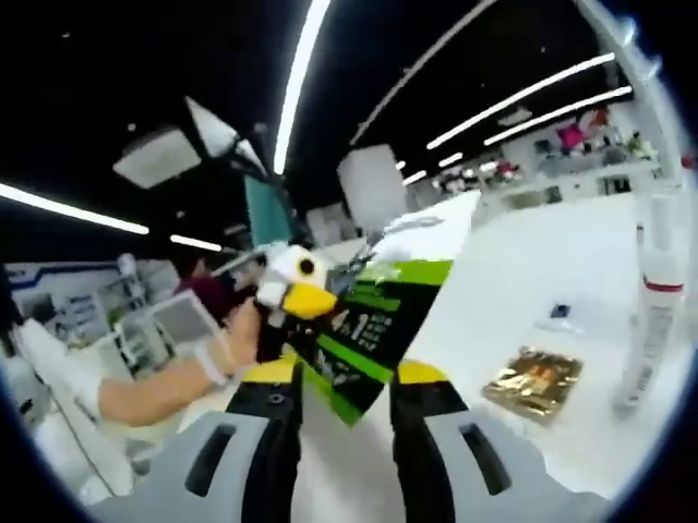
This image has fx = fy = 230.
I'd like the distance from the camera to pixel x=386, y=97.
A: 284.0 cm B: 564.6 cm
A
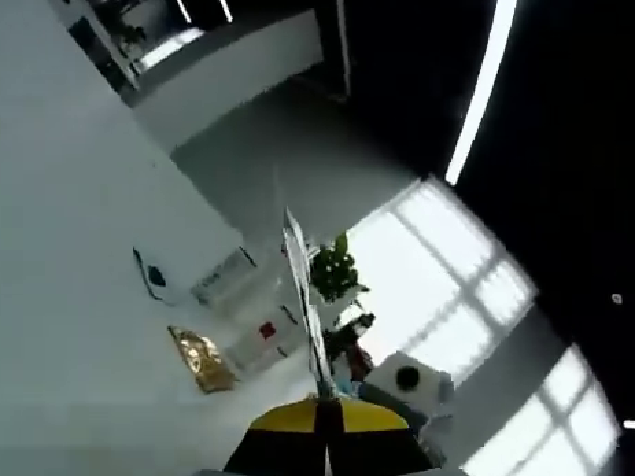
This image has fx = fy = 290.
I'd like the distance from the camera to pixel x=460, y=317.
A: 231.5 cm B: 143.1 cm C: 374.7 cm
A
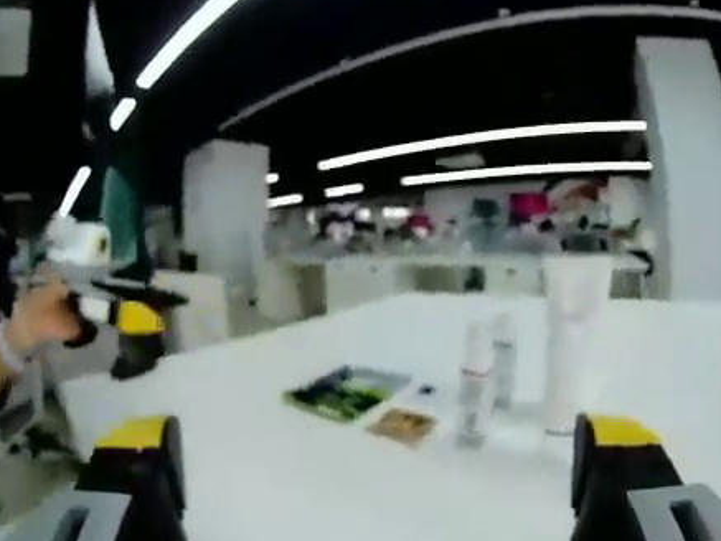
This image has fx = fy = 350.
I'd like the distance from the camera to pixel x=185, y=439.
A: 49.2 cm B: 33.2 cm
B
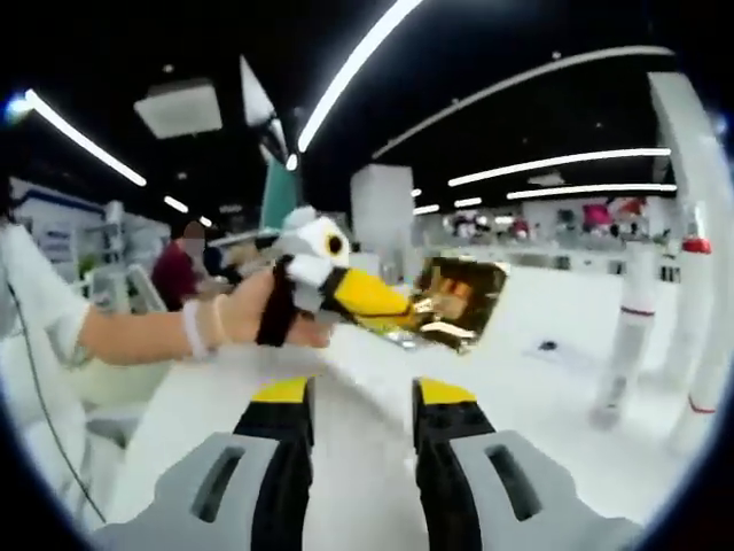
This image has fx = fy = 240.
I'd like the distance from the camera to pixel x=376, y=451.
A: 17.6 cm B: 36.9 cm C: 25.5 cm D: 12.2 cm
D
